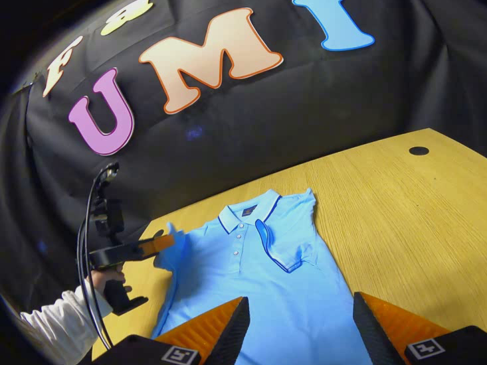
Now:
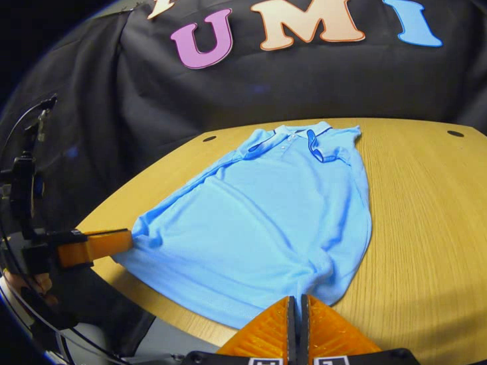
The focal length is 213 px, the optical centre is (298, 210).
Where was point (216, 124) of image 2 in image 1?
[160, 209]
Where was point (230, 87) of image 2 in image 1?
[153, 168]
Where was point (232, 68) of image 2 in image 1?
[145, 145]
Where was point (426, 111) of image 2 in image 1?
[378, 128]
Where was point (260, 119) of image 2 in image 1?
[202, 194]
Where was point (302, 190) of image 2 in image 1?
[286, 328]
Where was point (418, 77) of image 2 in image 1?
[358, 92]
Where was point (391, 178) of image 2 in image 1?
[379, 280]
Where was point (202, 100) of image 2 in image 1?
[131, 188]
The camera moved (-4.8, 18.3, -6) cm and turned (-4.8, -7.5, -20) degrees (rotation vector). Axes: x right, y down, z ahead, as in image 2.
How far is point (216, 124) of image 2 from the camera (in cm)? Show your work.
In image 1: (160, 209)
Lens distortion: too large to triangulate
Estimated depth: about 77.3 cm
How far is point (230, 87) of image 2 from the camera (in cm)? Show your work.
In image 1: (153, 168)
Lens distortion: too large to triangulate
Estimated depth: about 64.7 cm
